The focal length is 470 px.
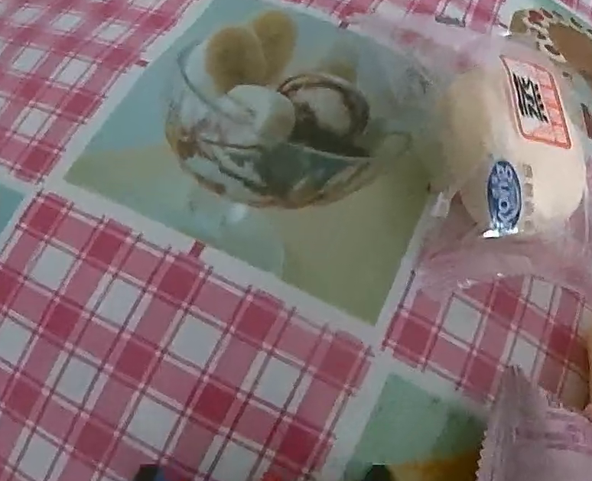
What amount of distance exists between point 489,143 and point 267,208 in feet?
0.232

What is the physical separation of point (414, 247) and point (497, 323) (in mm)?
38

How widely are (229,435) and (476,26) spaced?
8.39 inches

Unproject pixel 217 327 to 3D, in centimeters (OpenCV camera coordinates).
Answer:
(-2.3, 2.5, 13.2)

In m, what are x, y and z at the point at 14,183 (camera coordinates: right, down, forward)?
(-0.097, -0.025, 0.144)

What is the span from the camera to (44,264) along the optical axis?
134mm

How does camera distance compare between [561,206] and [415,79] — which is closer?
[561,206]

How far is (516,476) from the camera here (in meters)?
0.100

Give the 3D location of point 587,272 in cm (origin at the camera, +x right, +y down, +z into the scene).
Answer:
(11.4, 0.6, 15.9)

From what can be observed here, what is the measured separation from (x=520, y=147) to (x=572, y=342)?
7.6 centimetres

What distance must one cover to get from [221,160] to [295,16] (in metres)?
0.084

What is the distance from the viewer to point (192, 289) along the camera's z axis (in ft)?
0.446

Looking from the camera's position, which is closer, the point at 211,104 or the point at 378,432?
the point at 378,432

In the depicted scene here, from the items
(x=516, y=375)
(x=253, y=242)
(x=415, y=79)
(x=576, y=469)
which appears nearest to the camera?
(x=576, y=469)

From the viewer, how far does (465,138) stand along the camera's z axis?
0.124m

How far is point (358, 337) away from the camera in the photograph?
13.6 cm

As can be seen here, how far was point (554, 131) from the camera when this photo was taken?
128mm

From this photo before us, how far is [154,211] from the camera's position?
14.5 cm

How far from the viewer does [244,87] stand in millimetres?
169

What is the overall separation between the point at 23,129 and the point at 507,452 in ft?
0.630

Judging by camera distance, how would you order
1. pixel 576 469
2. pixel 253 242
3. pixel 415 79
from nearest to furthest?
pixel 576 469, pixel 253 242, pixel 415 79

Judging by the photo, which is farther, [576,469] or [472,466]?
[472,466]

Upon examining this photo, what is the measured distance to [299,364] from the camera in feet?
0.430
